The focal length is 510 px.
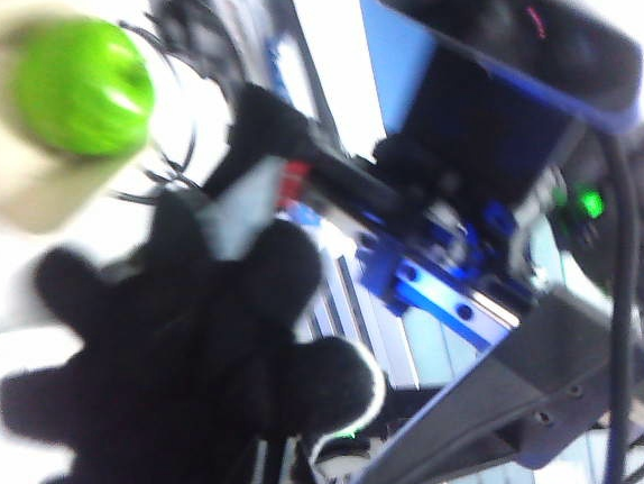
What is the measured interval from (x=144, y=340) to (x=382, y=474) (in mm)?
67

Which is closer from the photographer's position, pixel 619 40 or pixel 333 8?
pixel 619 40

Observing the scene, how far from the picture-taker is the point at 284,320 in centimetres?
12.3

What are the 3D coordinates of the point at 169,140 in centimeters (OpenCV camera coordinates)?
(-13.8, -9.2, 46.5)

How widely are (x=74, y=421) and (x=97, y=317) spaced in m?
0.03

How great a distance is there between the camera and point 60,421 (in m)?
0.12

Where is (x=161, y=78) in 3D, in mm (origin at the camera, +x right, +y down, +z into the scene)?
(-147, -150, 468)

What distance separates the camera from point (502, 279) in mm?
164

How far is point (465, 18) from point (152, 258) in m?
0.10

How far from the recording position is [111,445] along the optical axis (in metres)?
0.12

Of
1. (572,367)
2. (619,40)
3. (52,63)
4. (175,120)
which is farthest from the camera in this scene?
(175,120)

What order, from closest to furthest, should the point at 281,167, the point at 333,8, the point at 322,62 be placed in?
1. the point at 281,167
2. the point at 322,62
3. the point at 333,8

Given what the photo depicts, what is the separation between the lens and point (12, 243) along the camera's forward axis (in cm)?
29.9

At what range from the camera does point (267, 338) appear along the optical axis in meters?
0.12

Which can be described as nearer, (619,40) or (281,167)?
(619,40)

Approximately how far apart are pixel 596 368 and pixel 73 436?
0.423 feet

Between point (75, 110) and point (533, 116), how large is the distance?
245 mm

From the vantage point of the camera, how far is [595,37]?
105 mm

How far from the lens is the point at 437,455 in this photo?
0.13 metres

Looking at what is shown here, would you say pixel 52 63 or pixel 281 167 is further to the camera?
pixel 52 63

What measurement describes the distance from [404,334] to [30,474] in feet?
2.82

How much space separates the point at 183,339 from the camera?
125 mm

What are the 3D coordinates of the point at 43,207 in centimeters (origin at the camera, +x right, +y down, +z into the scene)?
(-15.3, -1.9, 28.1)
